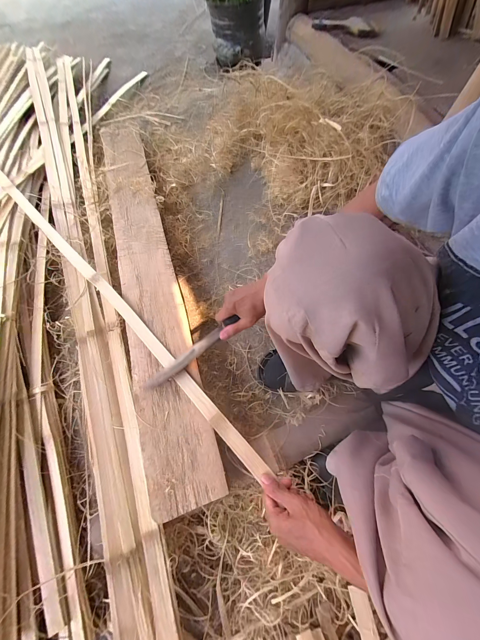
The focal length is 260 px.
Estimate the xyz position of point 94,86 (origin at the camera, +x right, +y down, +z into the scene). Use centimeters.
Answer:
(-60.8, -97.9, 109.1)

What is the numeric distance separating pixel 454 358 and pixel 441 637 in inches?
9.55

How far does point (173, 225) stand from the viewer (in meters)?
0.739

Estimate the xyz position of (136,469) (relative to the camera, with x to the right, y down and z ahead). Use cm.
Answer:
(-18.3, 26.6, 46.3)

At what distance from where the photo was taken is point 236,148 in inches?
35.39

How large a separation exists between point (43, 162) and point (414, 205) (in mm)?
1003

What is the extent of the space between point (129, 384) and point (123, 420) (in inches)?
2.69

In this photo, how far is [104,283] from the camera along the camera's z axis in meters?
0.577

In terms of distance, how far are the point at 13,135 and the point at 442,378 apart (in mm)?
1259

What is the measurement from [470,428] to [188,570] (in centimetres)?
50.7

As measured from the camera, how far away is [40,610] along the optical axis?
1.326 feet

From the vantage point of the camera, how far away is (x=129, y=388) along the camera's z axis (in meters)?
0.527

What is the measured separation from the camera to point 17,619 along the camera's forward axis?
39.1cm

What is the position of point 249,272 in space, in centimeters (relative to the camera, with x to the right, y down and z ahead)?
(2.5, -12.7, 70.0)

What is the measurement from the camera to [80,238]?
671mm

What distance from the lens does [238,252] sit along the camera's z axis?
738mm

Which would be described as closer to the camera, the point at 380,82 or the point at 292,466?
the point at 292,466

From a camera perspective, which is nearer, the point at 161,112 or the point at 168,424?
the point at 168,424

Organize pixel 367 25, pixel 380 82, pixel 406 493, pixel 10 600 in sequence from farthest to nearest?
pixel 367 25
pixel 380 82
pixel 10 600
pixel 406 493

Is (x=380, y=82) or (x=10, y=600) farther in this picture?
(x=380, y=82)

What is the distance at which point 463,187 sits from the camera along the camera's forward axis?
0.243 metres

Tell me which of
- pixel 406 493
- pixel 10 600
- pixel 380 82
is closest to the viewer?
pixel 406 493

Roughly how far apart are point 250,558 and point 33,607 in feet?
1.120
